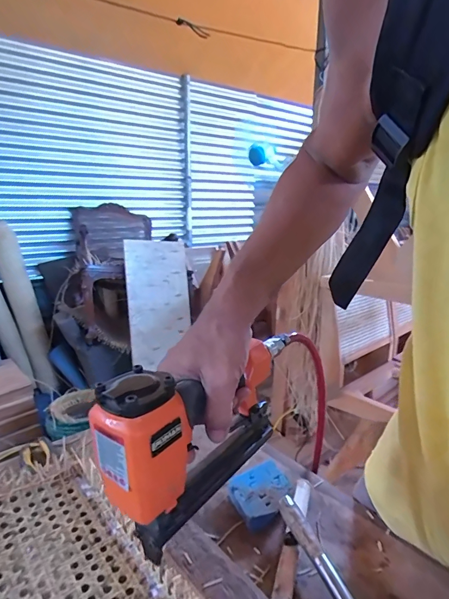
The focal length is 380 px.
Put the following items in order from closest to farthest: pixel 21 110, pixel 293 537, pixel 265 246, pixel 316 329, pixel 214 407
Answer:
pixel 214 407 → pixel 265 246 → pixel 293 537 → pixel 316 329 → pixel 21 110

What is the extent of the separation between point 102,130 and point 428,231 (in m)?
2.709

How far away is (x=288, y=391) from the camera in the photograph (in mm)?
1890

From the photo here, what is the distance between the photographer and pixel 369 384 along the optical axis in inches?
64.87

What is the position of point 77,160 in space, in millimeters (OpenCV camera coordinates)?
(-959, -910, 2449)

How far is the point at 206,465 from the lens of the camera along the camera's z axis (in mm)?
380

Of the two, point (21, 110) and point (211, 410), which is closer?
point (211, 410)

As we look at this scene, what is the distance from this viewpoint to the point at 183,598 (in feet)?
1.011

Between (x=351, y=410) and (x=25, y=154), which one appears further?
(x=25, y=154)

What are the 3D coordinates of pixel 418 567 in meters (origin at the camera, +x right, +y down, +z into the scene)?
(0.239, 0.330, 0.463)

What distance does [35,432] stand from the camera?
1822mm

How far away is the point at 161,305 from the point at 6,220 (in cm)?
99.9

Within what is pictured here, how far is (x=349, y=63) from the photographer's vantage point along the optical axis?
25.1cm

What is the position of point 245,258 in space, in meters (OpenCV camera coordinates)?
(0.021, -0.040, 0.369)

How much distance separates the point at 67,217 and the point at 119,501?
2497 mm

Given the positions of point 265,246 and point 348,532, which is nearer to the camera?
point 265,246

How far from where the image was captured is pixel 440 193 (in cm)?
19.8

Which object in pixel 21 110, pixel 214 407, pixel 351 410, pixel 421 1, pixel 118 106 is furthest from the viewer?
pixel 118 106

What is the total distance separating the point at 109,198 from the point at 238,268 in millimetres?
2608

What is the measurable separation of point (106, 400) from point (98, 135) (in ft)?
8.527

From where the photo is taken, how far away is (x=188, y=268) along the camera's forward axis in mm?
2468

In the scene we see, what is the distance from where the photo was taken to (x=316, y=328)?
5.768ft

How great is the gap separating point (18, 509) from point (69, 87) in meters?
2.378
